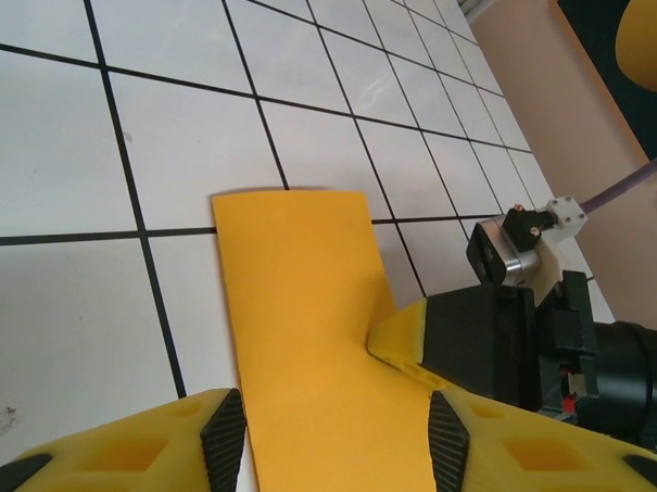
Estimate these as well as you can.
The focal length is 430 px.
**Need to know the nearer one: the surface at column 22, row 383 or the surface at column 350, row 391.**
the surface at column 22, row 383

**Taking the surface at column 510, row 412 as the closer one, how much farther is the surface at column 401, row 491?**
15.6 cm

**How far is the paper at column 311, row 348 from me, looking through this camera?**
23.7 cm

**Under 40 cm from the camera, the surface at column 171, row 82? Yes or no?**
yes

